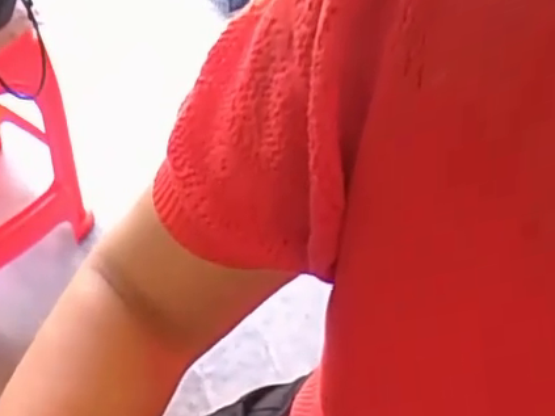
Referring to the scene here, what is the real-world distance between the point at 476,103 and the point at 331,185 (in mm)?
55

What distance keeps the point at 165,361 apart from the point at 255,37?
0.173 meters

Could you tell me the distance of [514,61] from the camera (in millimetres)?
233

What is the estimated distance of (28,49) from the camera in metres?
1.090

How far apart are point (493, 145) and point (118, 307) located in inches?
7.42

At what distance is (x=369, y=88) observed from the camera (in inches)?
9.87

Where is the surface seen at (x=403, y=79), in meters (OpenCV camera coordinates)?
(0.038, -0.040, 0.246)

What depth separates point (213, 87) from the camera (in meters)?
0.311

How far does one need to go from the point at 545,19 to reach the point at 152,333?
0.735 ft

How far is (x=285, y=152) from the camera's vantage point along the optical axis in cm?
28.0

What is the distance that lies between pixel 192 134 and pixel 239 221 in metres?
0.042

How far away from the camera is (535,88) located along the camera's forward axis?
0.767 feet

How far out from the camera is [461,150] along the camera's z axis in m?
0.248

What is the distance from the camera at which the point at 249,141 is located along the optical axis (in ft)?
0.958

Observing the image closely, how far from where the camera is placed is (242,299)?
374mm

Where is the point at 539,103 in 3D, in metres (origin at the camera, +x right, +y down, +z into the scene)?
(0.075, -0.030, 0.235)

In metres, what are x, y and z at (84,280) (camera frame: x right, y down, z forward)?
(-0.097, 0.036, 0.364)

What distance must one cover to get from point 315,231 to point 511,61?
0.091 metres
